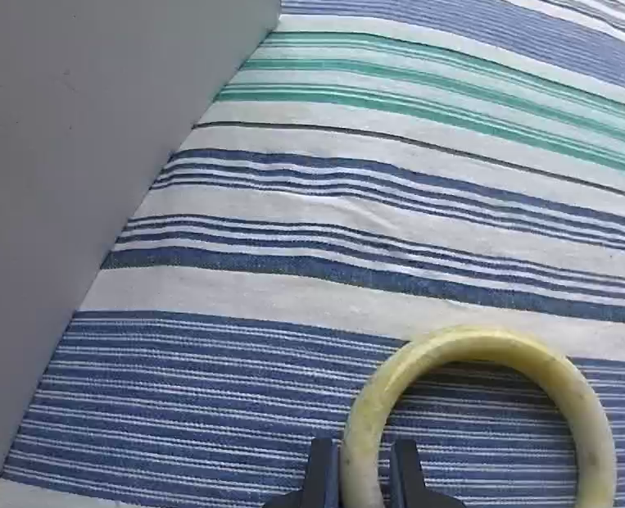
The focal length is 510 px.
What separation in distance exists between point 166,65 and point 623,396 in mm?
174

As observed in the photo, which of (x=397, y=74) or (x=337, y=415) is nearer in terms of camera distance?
(x=337, y=415)

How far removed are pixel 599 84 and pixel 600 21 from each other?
3.05 inches

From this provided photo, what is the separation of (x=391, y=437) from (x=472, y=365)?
3.3cm

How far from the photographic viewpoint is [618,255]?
162mm

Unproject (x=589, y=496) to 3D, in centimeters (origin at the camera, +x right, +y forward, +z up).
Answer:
(7.7, 11.3, -6.6)

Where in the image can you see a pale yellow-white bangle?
(560,390)

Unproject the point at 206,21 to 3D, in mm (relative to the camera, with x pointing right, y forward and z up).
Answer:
(-36, 153, 77)

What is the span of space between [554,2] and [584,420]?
25.1cm

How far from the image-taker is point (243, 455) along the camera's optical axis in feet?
0.396

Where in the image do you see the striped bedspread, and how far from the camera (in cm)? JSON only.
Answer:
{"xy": [527, 152], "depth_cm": 18.2}

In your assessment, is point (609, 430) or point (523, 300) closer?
point (609, 430)

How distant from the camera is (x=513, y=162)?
179 mm

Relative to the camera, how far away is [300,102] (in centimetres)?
18.5

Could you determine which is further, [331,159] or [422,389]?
[331,159]

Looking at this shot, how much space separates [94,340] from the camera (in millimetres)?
134

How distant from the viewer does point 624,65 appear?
0.229 m

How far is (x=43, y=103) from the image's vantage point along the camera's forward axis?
0.096 metres

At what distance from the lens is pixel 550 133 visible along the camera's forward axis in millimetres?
190
